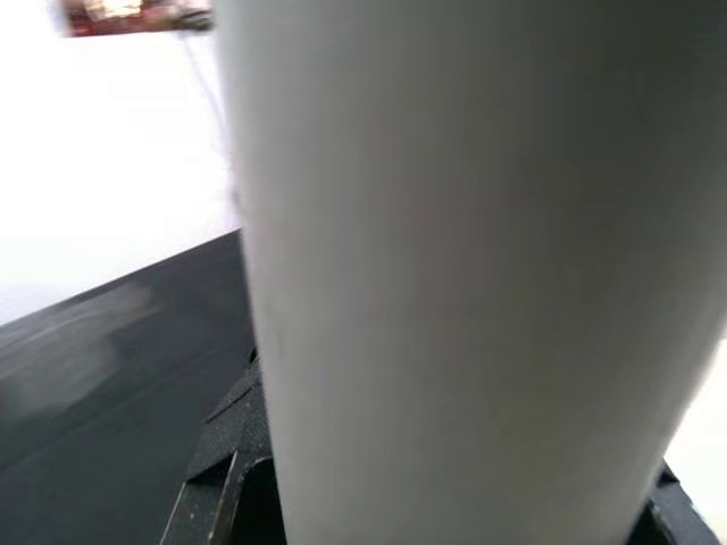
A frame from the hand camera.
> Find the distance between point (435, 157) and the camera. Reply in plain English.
3.9cm.
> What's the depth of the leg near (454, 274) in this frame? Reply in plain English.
4.2cm from the camera.
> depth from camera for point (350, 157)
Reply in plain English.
Approximately 4.1cm.
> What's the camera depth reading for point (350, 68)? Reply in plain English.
Roughly 3.8cm from the viewpoint.
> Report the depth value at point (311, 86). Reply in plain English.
Point (311, 86) sits about 4.0cm away.
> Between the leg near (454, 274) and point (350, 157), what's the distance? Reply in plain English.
Roughly 1.4cm.
